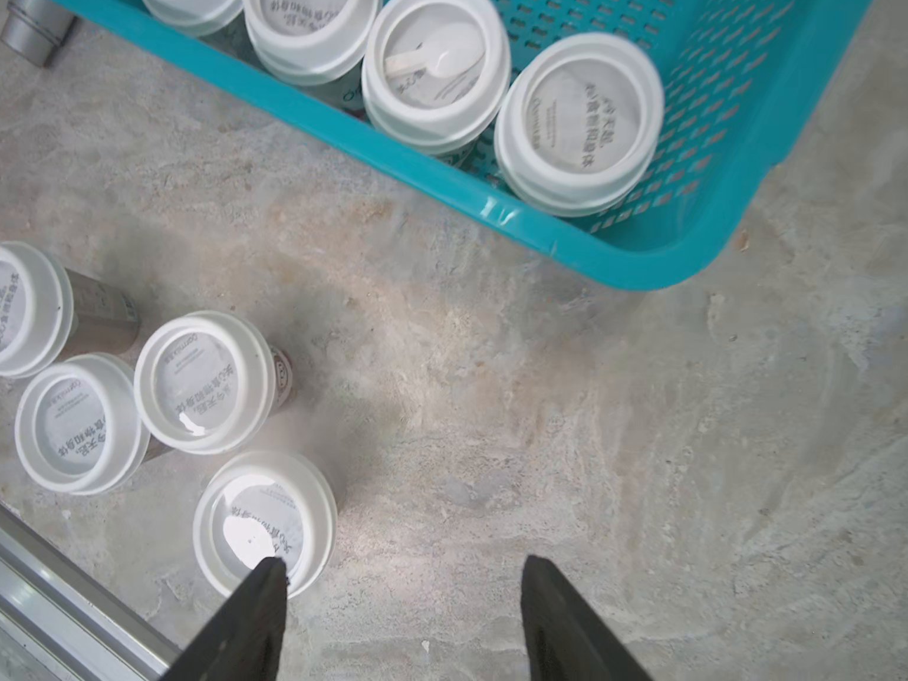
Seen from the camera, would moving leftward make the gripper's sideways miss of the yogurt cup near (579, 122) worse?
Yes.

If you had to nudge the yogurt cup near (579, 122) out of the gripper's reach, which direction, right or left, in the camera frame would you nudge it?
Right.

